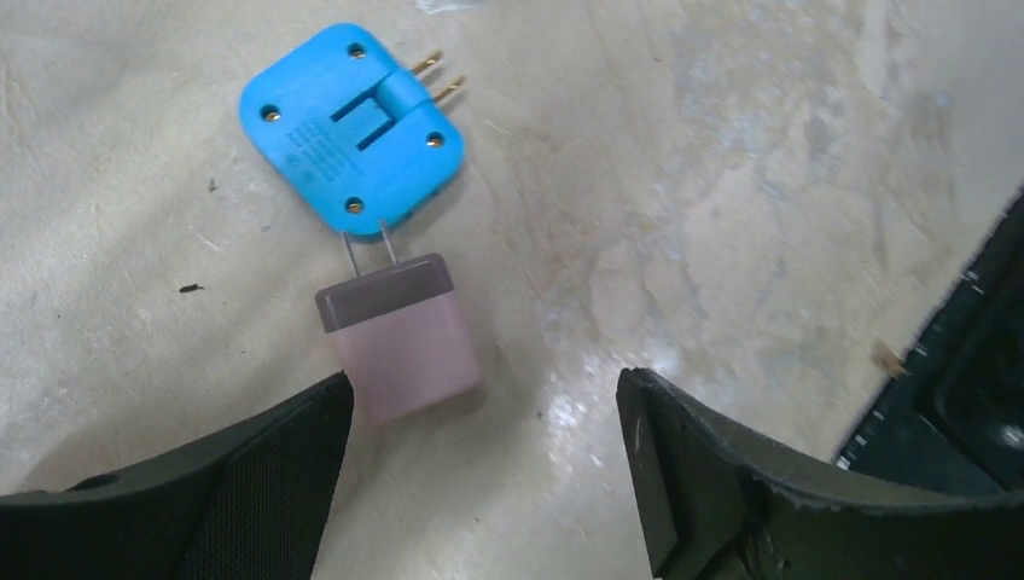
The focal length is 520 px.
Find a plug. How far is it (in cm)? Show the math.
Location: (347, 126)
Opposite edges: (300, 46), (432, 193)
Apparent size = sqrt((432 - 300)^2 + (193 - 46)^2) = 198 px
Real size: about 6.5 cm
Depth = focal length * real size / apparent size = 520 * 6.5 / 198 = 17.1 cm
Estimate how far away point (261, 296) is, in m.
0.18
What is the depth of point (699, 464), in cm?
9.5
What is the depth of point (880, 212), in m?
0.23
